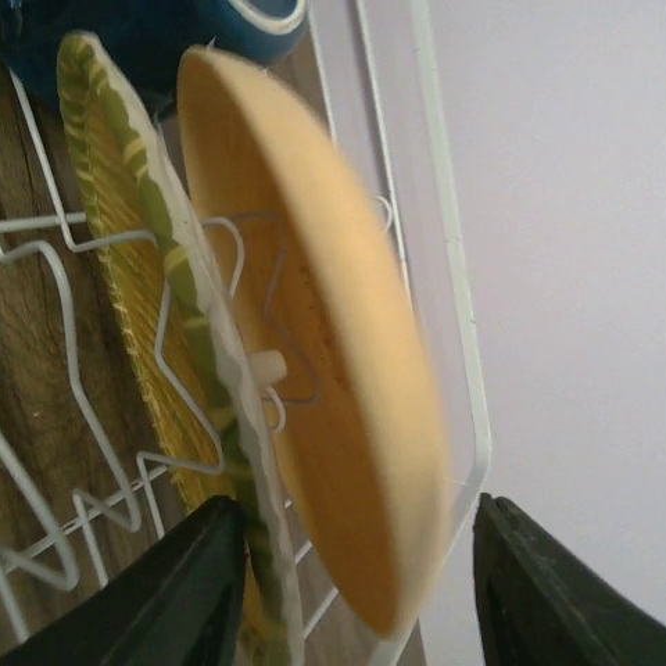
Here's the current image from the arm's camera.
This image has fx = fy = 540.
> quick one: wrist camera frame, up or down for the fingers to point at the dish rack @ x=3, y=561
down
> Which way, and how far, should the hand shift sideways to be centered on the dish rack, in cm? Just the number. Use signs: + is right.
-12.8
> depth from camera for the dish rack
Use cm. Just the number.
19.4
